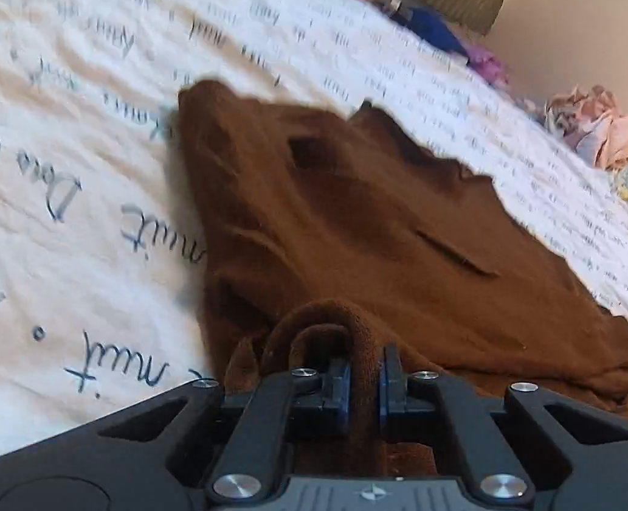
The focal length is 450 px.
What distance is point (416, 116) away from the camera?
0.488 m

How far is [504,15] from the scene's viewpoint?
2068 mm

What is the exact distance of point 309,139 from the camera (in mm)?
270

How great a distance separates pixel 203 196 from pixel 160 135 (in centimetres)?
5.7

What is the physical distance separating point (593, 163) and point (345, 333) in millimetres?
1074

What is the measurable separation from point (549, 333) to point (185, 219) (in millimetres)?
267

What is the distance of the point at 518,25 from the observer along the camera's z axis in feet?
6.735

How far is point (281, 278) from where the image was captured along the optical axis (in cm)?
18.2

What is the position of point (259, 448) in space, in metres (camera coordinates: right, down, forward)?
(-0.010, 0.032, 0.071)

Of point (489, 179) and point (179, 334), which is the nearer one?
point (179, 334)

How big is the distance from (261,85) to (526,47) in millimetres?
2318

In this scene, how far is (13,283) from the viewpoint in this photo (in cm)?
14.0

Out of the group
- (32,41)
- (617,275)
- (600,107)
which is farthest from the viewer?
(600,107)

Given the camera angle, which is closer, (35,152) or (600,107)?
(35,152)

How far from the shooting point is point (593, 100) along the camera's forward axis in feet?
3.604

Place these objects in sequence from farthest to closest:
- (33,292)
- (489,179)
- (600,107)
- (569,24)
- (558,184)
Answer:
(569,24), (600,107), (558,184), (489,179), (33,292)

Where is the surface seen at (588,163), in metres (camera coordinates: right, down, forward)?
(0.662, -0.227, 0.947)

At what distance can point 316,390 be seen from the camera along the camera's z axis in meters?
0.104

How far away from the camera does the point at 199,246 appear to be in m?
0.204

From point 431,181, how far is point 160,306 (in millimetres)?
280

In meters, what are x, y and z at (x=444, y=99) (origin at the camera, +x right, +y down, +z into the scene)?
(0.175, -0.216, 0.583)

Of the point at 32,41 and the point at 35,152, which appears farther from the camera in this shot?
the point at 32,41

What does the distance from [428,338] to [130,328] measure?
0.142 meters
